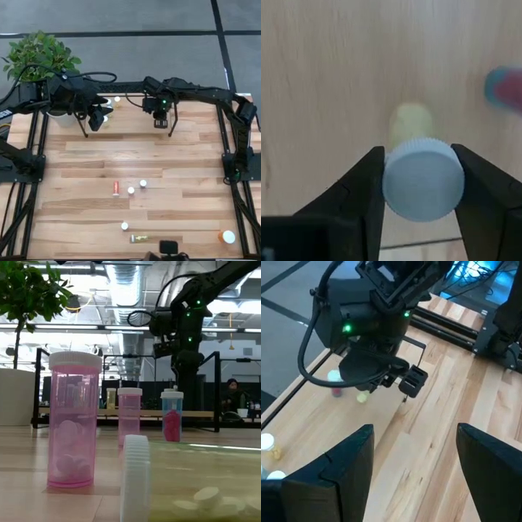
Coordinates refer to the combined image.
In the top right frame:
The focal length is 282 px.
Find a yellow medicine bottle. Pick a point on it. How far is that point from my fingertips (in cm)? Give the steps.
Where the fingertips would meet: at (412, 157), depth ≈ 10.9 cm
Yellow medicine bottle: at (411, 117), depth ≈ 14.2 cm
Forward = object depth - fingertip depth = 14.2 - 10.9 = 3.3 cm
Right of the fingertips ≈ 0.2 cm
Down from the fingertips ≈ -1.4 cm
Total distance = √(forward² + right² + down²) = √(3.3² + 0.2² + (-1.4)²) = 3.6 cm
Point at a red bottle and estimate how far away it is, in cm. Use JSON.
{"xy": [521, 90], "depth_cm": 11.9}
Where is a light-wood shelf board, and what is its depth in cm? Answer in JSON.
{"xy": [322, 48], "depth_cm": 13.6}
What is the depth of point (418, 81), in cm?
14.4
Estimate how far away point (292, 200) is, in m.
0.20
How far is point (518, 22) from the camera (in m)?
0.14
